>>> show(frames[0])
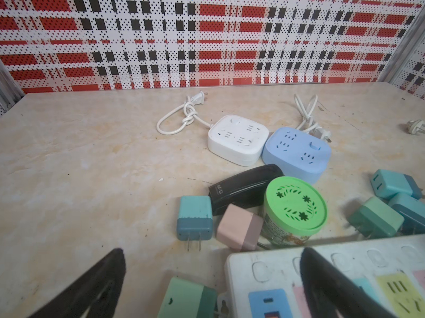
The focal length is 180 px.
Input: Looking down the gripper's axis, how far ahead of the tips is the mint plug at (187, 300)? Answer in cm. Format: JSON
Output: {"estimate_cm": 2.5}
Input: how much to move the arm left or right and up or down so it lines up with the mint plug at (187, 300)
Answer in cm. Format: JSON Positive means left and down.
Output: {"left_cm": 2.0, "down_cm": 8.6}
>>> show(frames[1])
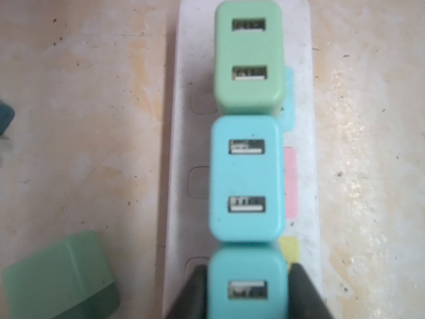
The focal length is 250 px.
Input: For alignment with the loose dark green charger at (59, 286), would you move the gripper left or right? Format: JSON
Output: {"estimate": "left"}
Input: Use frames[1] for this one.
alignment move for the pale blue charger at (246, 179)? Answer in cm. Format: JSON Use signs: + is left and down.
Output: {"left_cm": 0.0, "down_cm": -3.9}
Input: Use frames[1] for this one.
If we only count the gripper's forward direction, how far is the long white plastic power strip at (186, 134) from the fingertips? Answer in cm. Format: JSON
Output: {"estimate_cm": 5.7}
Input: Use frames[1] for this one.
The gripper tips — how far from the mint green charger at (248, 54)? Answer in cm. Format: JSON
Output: {"estimate_cm": 8.0}
